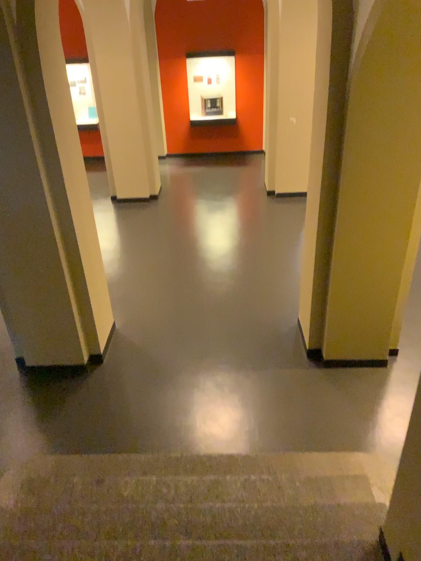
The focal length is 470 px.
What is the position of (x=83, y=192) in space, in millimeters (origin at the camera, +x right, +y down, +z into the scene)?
(-1061, -686, 3934)

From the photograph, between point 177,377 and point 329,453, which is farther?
point 177,377

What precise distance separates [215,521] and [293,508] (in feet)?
1.49

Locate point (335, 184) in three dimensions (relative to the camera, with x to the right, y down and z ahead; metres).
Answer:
(0.95, -0.68, 3.52)

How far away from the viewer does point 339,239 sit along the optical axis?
3.51m

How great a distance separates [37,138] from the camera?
3.28m

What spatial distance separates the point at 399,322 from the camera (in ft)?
13.0

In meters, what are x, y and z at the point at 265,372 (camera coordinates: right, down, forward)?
(0.50, 0.88, 4.20)

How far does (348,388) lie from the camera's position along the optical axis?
3.97 m

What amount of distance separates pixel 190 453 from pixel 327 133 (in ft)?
8.23

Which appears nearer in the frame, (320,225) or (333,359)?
(320,225)

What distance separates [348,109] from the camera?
3029 mm

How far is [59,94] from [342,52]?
195cm

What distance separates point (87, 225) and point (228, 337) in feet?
5.71

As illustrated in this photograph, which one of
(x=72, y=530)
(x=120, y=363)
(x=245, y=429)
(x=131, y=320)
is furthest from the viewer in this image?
(x=131, y=320)

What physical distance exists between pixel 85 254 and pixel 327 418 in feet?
7.87

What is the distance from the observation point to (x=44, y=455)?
3502 mm

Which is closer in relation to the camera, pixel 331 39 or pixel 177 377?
pixel 331 39

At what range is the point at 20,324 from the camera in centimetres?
402

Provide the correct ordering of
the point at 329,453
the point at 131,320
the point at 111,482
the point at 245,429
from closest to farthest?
the point at 111,482, the point at 329,453, the point at 245,429, the point at 131,320

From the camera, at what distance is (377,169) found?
10.7ft

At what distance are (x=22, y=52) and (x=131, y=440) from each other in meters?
2.83

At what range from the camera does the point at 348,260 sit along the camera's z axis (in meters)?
3.60
